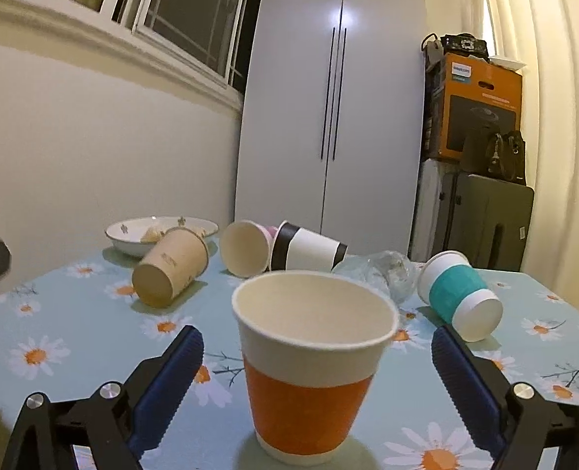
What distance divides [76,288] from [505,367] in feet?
1.561

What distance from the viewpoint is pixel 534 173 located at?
95.5 cm

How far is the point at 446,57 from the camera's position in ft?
3.604

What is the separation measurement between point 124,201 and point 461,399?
97.5cm

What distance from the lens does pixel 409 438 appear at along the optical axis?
14.2 cm

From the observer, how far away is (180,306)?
0.300 meters

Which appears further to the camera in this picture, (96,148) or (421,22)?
(421,22)

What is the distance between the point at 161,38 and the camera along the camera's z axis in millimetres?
804

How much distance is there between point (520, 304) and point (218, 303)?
0.410 metres

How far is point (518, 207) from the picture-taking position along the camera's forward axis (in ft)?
3.170

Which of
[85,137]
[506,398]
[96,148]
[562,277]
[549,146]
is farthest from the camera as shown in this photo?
[549,146]

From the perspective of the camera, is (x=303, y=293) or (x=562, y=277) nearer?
(x=303, y=293)

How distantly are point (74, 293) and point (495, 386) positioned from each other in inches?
15.39

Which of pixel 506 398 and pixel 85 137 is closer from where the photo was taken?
pixel 506 398

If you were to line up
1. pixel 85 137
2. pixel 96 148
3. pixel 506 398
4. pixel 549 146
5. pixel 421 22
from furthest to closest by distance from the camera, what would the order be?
pixel 421 22 → pixel 549 146 → pixel 96 148 → pixel 85 137 → pixel 506 398

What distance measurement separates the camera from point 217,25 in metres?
1.221

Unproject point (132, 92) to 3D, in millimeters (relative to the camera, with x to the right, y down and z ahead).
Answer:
(-494, -442, 770)

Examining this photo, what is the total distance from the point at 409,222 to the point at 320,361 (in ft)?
5.296

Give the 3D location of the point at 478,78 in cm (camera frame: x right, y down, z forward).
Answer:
(86.9, -75.7, 107.8)

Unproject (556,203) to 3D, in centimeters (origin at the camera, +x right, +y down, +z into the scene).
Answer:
(103.0, -14.1, 82.6)

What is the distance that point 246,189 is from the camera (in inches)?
67.12

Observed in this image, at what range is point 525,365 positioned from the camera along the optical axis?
198mm

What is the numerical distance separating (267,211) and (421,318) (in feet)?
4.755
